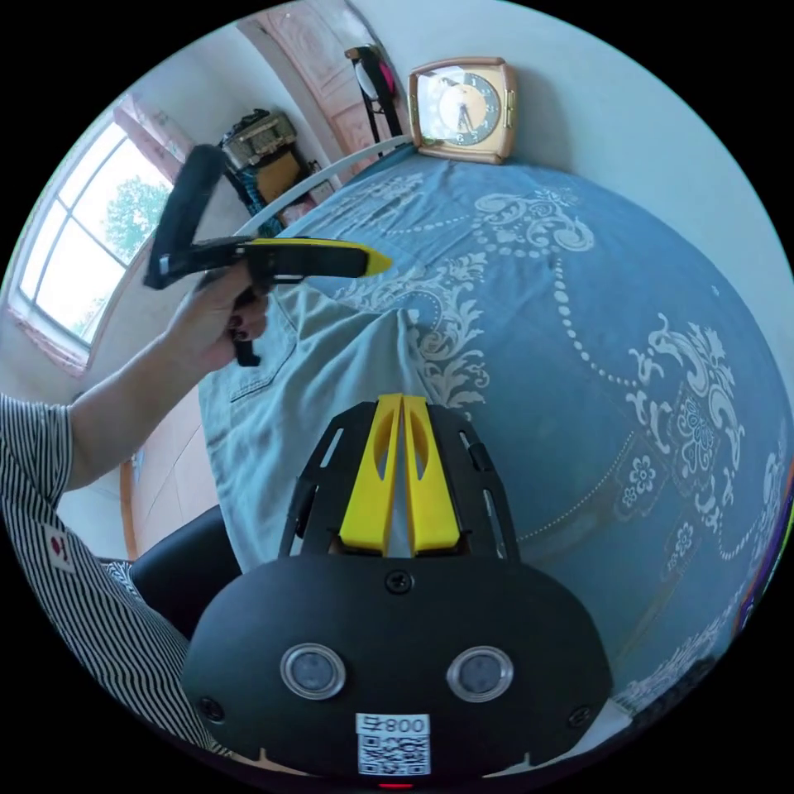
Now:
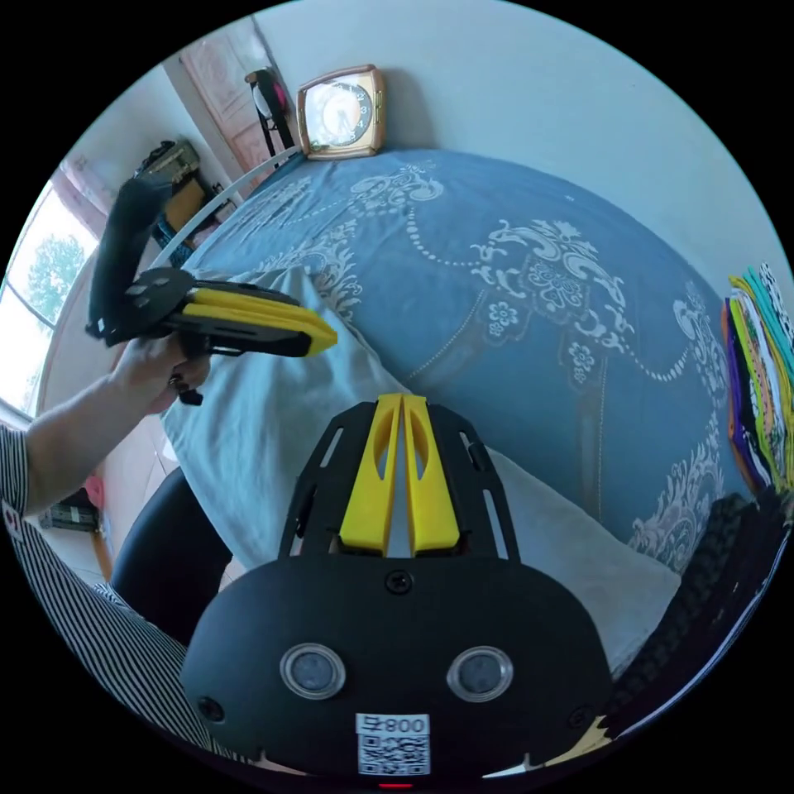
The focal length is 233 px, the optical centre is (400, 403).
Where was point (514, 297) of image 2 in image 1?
[658, 450]
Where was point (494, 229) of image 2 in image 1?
[653, 328]
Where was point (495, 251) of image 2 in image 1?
[652, 368]
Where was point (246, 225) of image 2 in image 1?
[340, 218]
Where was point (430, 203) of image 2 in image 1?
[581, 257]
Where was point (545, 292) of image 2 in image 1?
[686, 447]
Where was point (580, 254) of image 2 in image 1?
[722, 388]
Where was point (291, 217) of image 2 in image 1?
[397, 225]
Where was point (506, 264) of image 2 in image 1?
[661, 393]
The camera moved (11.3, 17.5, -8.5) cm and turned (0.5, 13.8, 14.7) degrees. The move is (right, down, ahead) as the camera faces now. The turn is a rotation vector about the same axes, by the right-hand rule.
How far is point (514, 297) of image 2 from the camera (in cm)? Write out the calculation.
Match in image 1: (658, 450)
Lens distortion: too large to triangulate
Estimated depth ≈ 37.3 cm
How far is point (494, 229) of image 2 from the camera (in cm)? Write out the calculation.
Match in image 1: (653, 328)
Lens distortion: too large to triangulate
Estimated depth ≈ 43.2 cm
